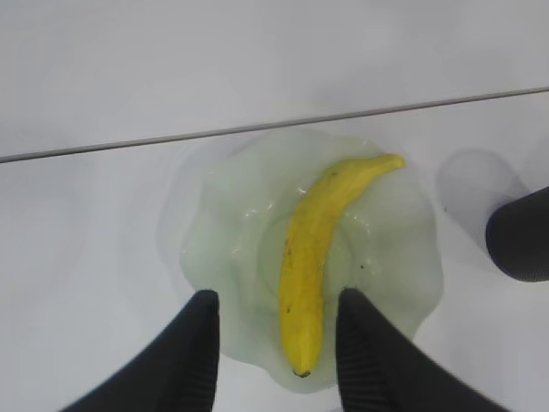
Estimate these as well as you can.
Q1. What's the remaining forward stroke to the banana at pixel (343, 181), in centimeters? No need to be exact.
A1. Approximately 27 cm.

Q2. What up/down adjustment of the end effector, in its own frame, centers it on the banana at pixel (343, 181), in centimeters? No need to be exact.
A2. Shift 5 cm down.

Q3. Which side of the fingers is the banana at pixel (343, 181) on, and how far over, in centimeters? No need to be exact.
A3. Around 6 cm to the right.

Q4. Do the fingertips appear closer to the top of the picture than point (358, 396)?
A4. Yes.

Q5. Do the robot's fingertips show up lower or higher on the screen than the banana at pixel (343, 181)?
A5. In the picture, the robot's fingertips appear lower than the banana at pixel (343, 181).

